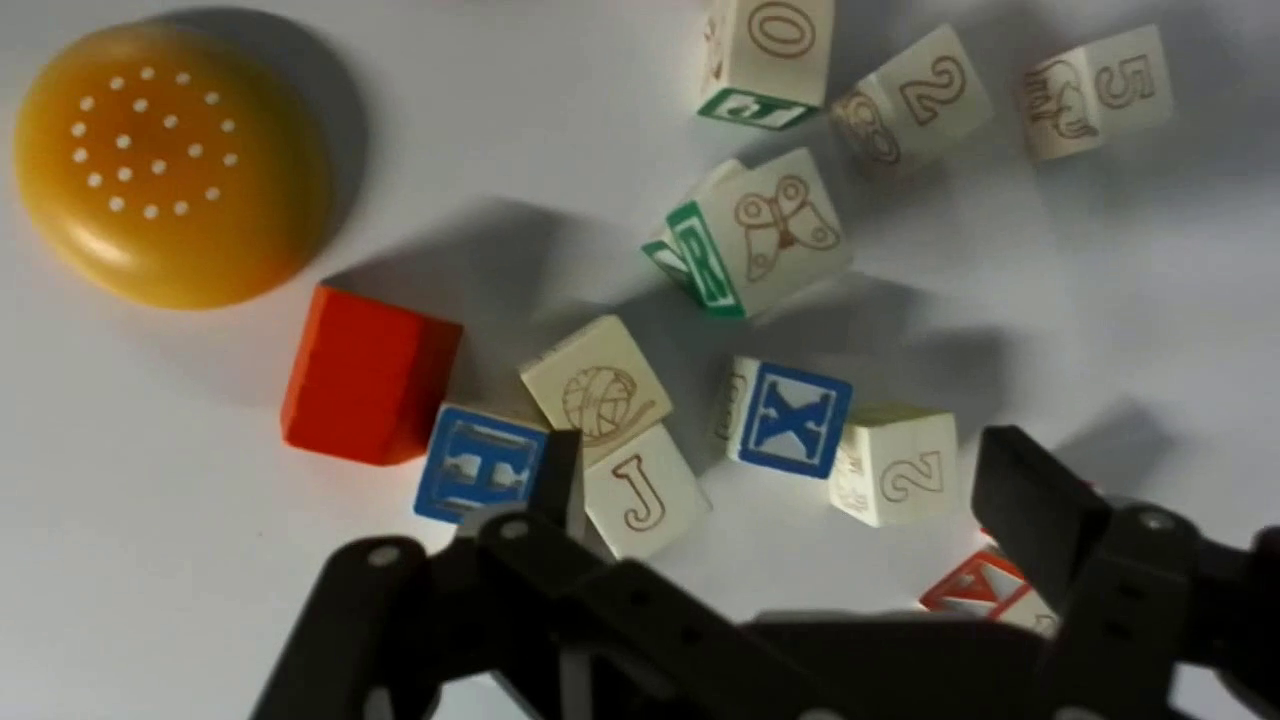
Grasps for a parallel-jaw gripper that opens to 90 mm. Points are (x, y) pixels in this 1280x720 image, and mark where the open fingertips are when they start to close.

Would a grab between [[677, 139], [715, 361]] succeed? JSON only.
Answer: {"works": true}

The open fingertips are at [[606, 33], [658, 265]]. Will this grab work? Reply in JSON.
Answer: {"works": false, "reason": "finger_hits_object"}

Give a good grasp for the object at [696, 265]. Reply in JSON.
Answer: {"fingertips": [[660, 146], [796, 329]]}

